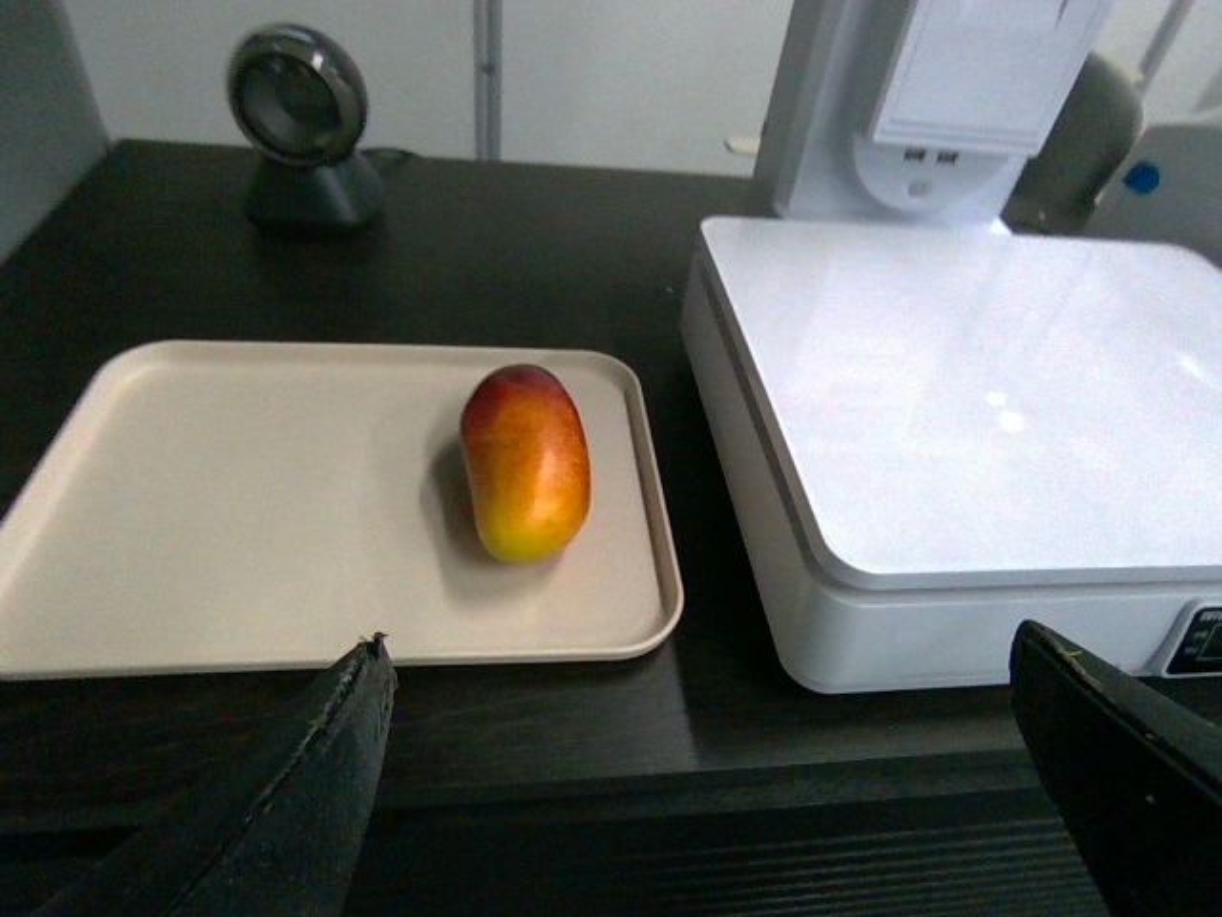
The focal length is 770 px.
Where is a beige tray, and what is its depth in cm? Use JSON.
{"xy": [228, 495], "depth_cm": 38.1}
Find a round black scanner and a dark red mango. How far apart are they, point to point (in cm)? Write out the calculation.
Round black scanner: pixel (304, 125), depth ≈ 54.4 cm
Dark red mango: pixel (524, 461), depth ≈ 34.8 cm
Difference across the image ≈ 30.3 cm
Depth difference = 54.4 - 34.8 = 19.6 cm
Straight-line distance = sqrt(difference across the image^2 + depth difference^2) = sqrt(30.3^2 + 19.6^2) = 36.1 cm
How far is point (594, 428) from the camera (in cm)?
44.4
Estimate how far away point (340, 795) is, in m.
0.08
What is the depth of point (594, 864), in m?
0.34
